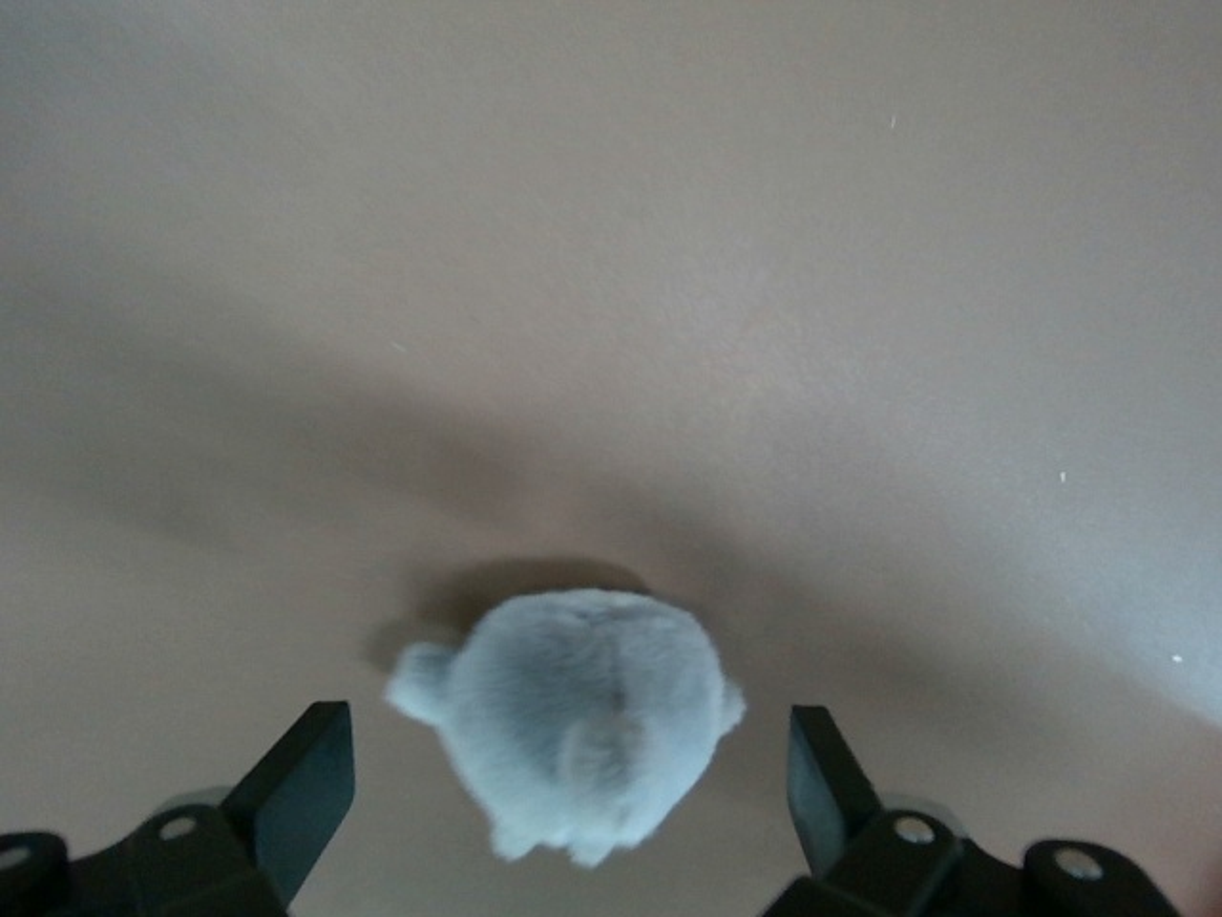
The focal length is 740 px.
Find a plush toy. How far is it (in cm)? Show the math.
Pixel: (583, 707)
Endpoints: (465, 786), (696, 622)
Size in the image = √((696 - 465)² + (786 - 622)²) = 283 px
Real size ≈ 8.7 cm
Depth = focal length · real size / size in the image = 740 · 8.7 / 283 = 22.7 cm
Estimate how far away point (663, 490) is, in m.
0.261
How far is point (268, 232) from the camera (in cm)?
20.9
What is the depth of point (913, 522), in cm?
28.9
